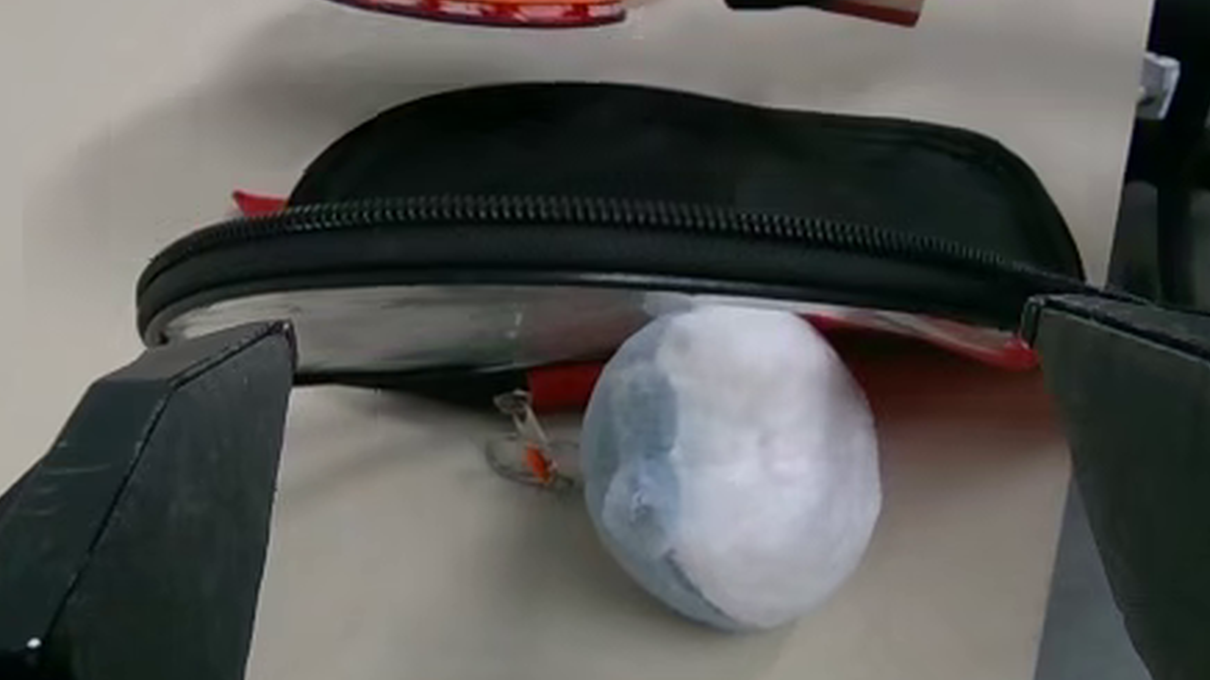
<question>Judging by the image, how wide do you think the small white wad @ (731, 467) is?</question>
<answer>6.8 cm.</answer>
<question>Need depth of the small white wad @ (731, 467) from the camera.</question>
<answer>21.1 cm.</answer>
